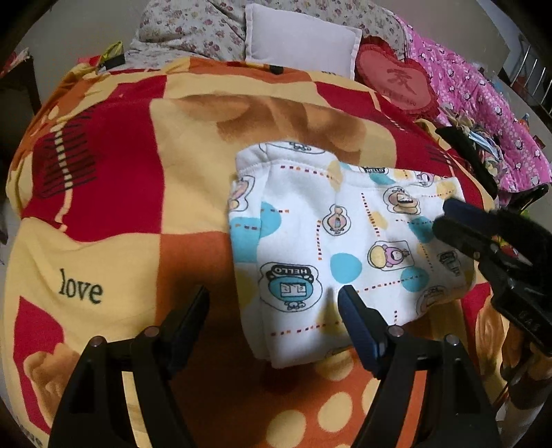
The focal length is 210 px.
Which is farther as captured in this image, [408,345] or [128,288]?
[128,288]

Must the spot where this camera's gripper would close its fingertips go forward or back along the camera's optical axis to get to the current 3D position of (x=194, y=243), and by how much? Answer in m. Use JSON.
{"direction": "forward", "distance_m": 0.027}

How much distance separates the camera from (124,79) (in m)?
0.283

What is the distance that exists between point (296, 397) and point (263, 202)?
0.445 ft

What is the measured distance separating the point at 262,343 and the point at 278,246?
0.187 feet

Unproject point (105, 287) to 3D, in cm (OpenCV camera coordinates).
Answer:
(-13.1, 4.4, 12.2)

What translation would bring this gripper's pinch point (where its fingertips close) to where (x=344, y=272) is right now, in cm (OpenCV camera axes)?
(4.9, -0.7, 0.9)

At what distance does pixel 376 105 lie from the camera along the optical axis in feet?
1.064

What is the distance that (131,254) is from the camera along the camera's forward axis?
0.458 ft

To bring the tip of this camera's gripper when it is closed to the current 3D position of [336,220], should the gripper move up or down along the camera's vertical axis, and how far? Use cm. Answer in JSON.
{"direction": "up", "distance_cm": 4.3}

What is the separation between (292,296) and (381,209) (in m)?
0.117

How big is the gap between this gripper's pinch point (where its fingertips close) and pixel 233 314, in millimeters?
36

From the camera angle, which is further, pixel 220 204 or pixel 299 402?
pixel 220 204

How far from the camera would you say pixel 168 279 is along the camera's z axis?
0.139 m

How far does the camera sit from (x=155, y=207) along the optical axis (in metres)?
0.162

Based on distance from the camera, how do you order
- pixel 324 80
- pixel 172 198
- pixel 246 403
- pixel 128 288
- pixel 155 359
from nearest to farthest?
pixel 155 359
pixel 246 403
pixel 128 288
pixel 172 198
pixel 324 80

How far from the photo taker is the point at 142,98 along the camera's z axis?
198 mm

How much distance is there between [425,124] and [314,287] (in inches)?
29.04

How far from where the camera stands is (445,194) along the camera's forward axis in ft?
0.604

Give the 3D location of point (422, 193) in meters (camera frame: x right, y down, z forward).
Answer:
(0.159, -0.042, 0.185)

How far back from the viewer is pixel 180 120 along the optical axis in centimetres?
15.4

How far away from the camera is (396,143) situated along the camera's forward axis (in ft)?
0.643

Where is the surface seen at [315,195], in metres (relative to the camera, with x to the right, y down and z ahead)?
(0.027, -0.024, 0.136)

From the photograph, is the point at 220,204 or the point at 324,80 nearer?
the point at 220,204

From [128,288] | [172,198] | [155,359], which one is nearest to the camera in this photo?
[155,359]

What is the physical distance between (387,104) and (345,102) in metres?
0.113

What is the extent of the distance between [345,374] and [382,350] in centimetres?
8.7
